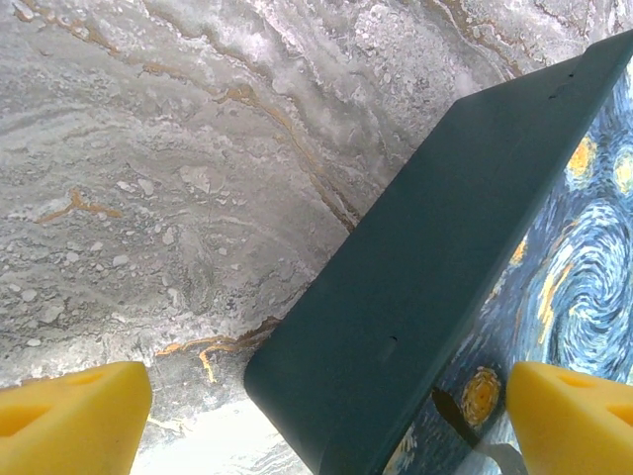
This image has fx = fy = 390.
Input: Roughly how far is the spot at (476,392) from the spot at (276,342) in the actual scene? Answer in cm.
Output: 6.9 centimetres
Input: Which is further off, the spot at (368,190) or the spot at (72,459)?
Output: The spot at (368,190)
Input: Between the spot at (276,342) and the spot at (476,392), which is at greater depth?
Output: The spot at (276,342)
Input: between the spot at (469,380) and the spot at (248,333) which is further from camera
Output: The spot at (248,333)
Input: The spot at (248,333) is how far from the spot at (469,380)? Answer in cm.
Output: 8.0 centimetres
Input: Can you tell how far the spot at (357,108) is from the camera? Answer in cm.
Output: 15.9 centimetres
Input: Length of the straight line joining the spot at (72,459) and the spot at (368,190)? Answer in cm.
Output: 12.9 centimetres
